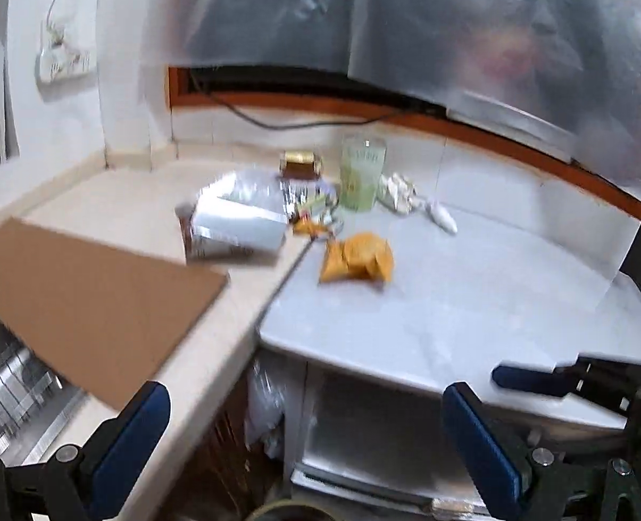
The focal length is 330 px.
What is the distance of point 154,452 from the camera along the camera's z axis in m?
0.166

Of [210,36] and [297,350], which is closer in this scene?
[297,350]

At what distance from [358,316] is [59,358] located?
274mm

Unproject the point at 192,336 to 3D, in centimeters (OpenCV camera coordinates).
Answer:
(-10.7, 6.2, 25.4)

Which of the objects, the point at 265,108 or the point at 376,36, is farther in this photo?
the point at 265,108

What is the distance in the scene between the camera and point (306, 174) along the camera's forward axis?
1.497ft

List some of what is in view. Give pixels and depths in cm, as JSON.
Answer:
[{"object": "pale green cup", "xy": [362, 171], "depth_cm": 44.9}, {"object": "crumpled orange snack bag", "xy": [357, 257], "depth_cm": 32.5}, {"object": "brown cardboard sheet", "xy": [90, 299], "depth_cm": 26.4}, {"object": "silver-white packet", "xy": [233, 229], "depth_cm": 30.5}, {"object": "plastic bag", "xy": [263, 405], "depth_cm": 33.1}]

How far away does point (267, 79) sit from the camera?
544 mm

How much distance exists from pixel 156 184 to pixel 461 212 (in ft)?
1.806

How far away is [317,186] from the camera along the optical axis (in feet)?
1.519

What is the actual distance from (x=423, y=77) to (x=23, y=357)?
0.579 meters

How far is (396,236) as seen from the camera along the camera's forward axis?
436 millimetres

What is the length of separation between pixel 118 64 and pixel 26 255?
44.8 centimetres

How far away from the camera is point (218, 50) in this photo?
0.444 metres

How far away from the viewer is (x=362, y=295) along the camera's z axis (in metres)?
0.324

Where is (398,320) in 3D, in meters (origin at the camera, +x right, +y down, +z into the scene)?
(0.074, 0.056, 0.300)

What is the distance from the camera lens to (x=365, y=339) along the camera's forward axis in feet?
0.905

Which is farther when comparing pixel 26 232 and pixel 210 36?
pixel 210 36
